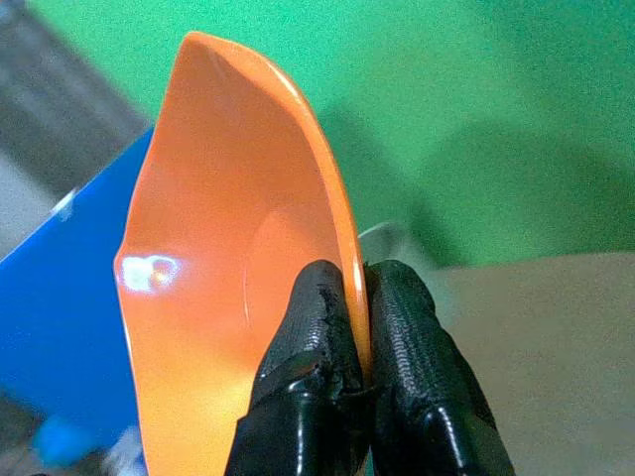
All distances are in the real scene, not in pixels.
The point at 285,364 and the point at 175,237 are 0.172 m apart.
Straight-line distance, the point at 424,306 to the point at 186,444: 0.168 m.
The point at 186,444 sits 0.190 m from the camera.
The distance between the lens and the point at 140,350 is 0.216 m.
